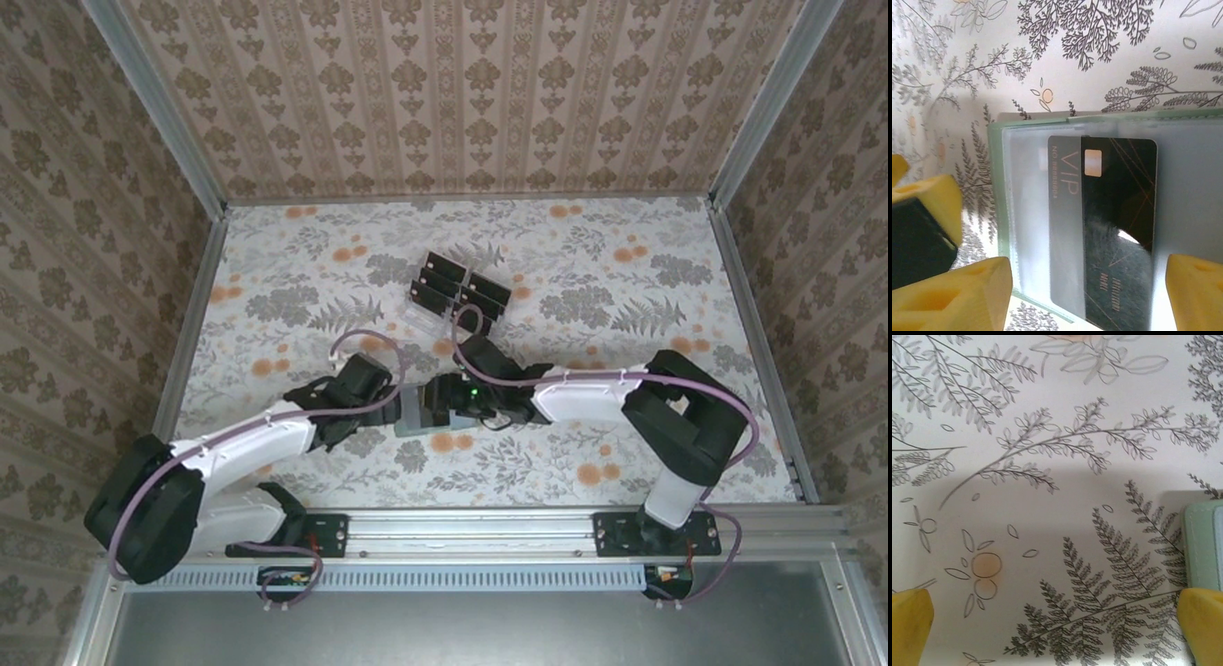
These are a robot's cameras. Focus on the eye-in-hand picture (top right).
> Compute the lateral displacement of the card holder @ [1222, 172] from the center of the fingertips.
It's 4.4 centimeters right.
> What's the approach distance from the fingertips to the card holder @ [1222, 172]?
Roughly 1.0 centimeters.
